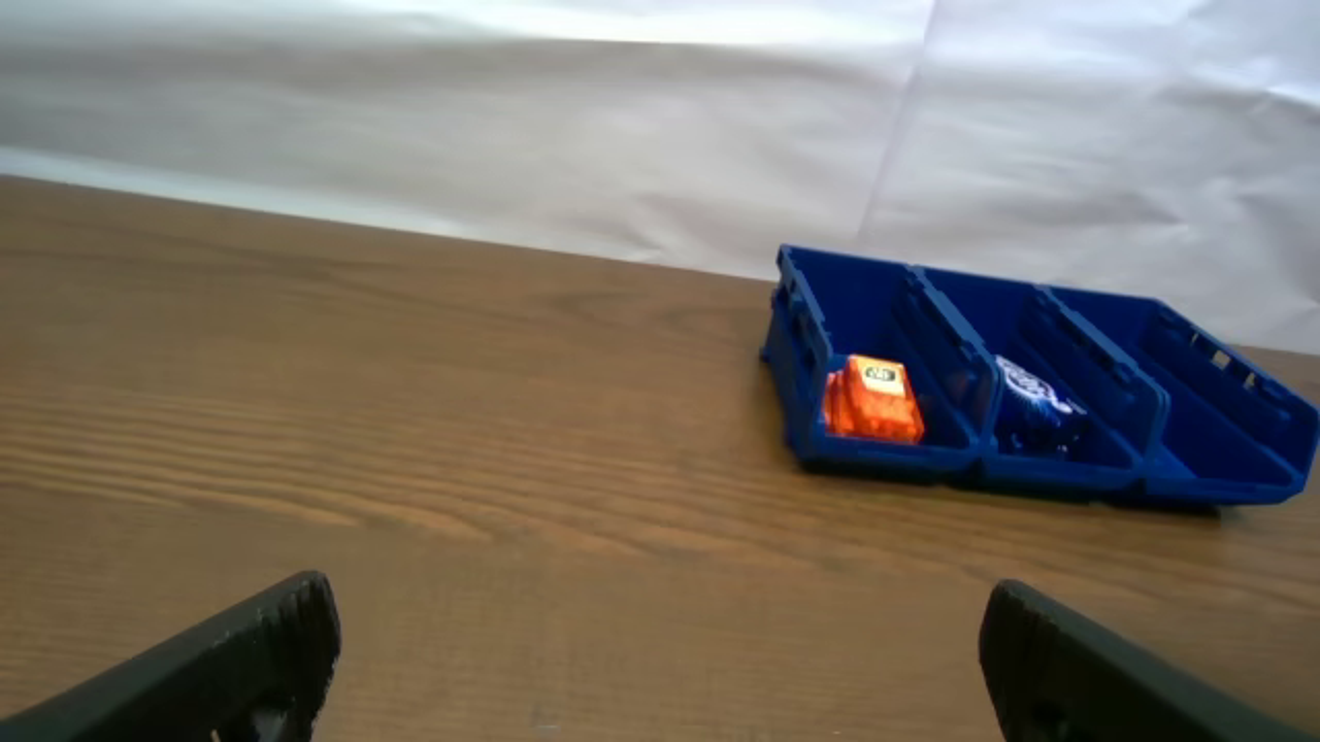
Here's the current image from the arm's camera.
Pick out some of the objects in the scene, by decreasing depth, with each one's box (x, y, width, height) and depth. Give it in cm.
1. blue plastic bin: [763, 245, 233, 233]; 49.6 cm
2. blue plastic bin: [918, 268, 249, 225]; 48.9 cm
3. blue plastic bin: [1050, 286, 268, 219]; 41.8 cm
4. blue snack package: [996, 355, 93, 103]; 40.2 cm
5. orange snack package: [823, 355, 101, 88]; 39.0 cm

